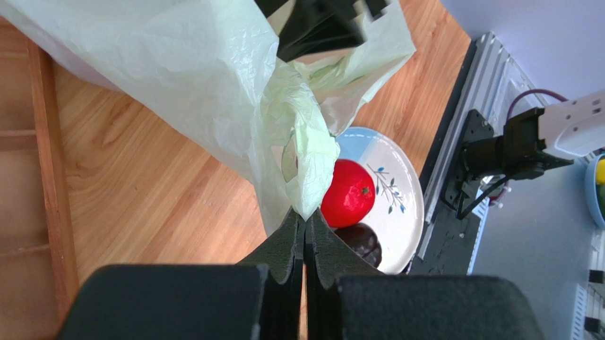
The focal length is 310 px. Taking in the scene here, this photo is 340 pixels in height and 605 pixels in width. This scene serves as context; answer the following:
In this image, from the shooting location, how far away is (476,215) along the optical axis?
52.4cm

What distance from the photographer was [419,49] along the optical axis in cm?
52.3

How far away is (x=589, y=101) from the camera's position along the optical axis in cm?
35.9

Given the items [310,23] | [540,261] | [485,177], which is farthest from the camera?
[540,261]

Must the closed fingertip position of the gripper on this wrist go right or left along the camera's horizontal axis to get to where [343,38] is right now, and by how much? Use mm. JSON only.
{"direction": "right", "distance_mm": 27}

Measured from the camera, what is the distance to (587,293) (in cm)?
67.4

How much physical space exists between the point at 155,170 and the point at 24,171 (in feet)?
0.321

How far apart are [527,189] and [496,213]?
0.125 meters

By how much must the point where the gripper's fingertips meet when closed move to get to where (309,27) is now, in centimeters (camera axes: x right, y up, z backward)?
(0.3, 11.5, -5.2)

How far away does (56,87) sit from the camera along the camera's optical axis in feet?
0.893

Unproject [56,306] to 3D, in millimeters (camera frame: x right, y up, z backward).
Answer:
(-204, -109, -247)

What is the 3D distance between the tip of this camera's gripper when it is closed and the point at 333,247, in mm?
57

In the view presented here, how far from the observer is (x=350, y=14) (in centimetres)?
19.3

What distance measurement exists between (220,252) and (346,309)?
309mm

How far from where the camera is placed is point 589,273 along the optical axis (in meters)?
0.691

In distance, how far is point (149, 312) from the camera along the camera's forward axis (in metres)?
0.031

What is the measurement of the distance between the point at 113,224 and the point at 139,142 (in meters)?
0.080

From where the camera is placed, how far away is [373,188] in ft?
1.107

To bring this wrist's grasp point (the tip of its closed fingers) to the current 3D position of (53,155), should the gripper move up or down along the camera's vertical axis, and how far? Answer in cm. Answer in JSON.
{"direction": "up", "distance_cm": 3.2}

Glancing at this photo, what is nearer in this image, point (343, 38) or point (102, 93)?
point (343, 38)

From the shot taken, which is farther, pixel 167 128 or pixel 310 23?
pixel 167 128

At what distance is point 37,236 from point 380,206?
364 millimetres

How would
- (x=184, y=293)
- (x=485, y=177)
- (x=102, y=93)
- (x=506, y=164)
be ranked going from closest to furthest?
(x=184, y=293) < (x=102, y=93) < (x=506, y=164) < (x=485, y=177)

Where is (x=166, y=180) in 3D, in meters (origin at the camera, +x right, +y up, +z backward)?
(-0.140, -0.007, -0.304)

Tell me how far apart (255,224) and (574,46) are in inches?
27.89

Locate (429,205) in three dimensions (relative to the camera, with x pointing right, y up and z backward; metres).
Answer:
(0.192, -0.051, -0.479)

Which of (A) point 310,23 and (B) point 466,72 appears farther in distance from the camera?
(B) point 466,72
